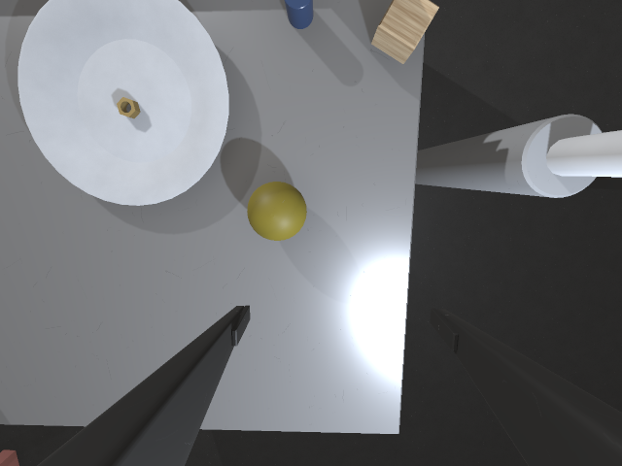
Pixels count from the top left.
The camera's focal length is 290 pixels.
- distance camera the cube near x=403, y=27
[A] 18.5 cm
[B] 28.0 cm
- B
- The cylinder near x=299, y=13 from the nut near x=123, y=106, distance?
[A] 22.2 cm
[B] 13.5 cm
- A
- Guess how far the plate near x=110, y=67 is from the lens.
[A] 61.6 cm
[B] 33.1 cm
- B
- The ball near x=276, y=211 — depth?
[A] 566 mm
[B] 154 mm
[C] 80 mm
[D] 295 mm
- D
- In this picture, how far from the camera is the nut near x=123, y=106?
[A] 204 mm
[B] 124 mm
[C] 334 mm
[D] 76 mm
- C
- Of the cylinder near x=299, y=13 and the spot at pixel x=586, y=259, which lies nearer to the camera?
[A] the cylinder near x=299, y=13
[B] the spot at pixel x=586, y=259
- A
